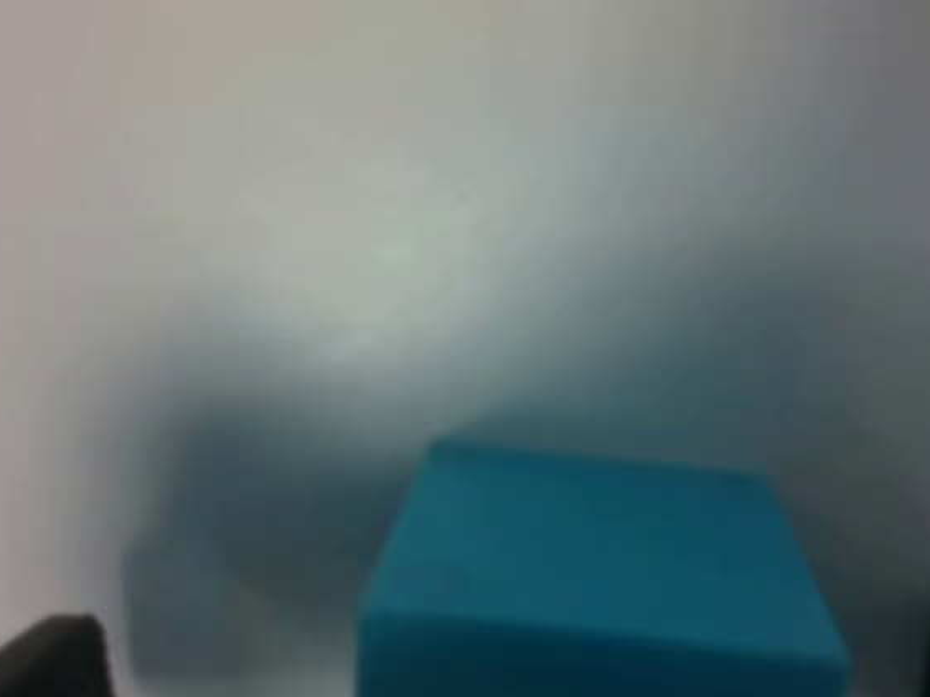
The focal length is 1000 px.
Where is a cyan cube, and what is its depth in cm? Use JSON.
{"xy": [592, 594], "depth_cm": 9.3}
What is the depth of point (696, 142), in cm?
11.5
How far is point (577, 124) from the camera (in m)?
0.116
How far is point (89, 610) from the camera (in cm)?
13.9
